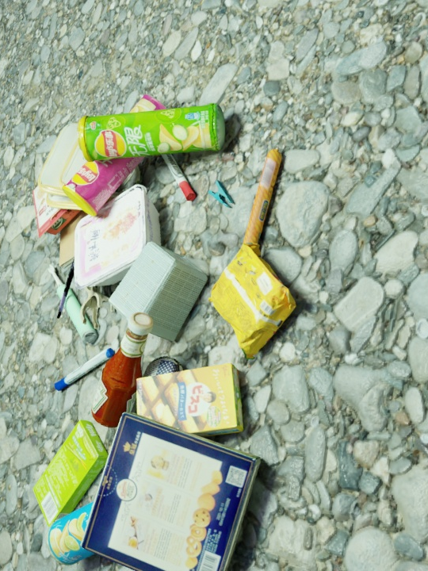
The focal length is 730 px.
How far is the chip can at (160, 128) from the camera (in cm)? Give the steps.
Edges: (78, 138), (224, 126)
Actual size across the view ≈ 22.5 cm
Apparent size = √((224 - 78)² + (138 - 126)²) = 146 px
Distance from the camera = focal length · actual size / apparent size = 730 · 22.5 / 146 = 112.5 cm
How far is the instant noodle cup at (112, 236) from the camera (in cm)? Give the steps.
Edges: (73, 268), (158, 213)
Actual size across the view ≈ 16.6 cm
Apparent size = √((158 - 73)² + (268 - 213)²) = 101 px
Distance from the camera = focal length · actual size / apparent size = 730 · 16.6 / 101 = 120.0 cm
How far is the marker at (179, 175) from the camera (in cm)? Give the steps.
Edges: (165, 154), (193, 200)
Actual size across the view ≈ 8.7 cm
Apparent size = √((193 - 165)² + (200 - 154)²) = 54 px
Distance from the camera = focal length · actual size / apparent size = 730 · 8.7 / 54 = 117.6 cm
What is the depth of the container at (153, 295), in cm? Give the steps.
Edges: (194, 264), (151, 334)
Actual size across the view ≈ 12.0 cm
Apparent size = √((194 - 151)² + (334 - 264)²) = 82 px
Distance from the camera = focal length · actual size / apparent size = 730 · 12.0 / 82 = 106.8 cm
